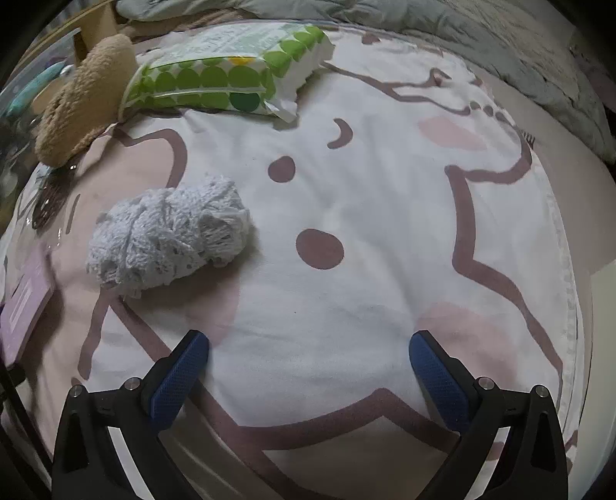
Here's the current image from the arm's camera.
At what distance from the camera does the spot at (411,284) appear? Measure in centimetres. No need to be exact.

Around 11 centimetres.

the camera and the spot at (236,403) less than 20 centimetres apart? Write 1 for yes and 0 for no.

1

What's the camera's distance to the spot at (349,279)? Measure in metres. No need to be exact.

Roughly 0.11 metres from the viewpoint.

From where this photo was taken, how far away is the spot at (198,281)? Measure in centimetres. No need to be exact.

That's 11 centimetres.

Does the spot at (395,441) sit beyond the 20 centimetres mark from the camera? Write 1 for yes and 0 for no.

0

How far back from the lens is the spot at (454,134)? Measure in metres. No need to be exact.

I'd say 0.14 metres.

